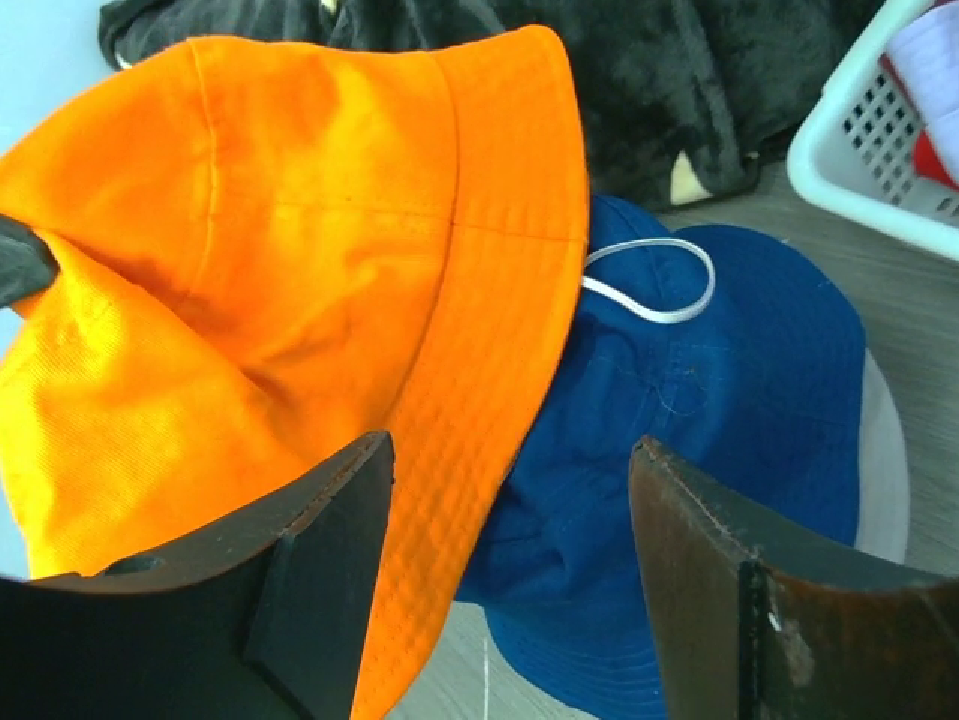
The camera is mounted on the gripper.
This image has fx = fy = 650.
**Which image half, right or left, should the arm drop a lid in so it is on the other side from the orange hat at <282, 255>?**
Right

**If you nudge a selection box from the orange hat at <282, 255> to the grey hat at <881, 467> on this image using arrow keys, do you press left or right?**
Right

**If you stood in front of the camera looking at it, would the grey hat at <881, 467> be on your left?**
Yes

**Compared with the grey hat at <881, 467>, does the orange hat at <282, 255> have more room between it and the photo's bottom edge?**
Yes

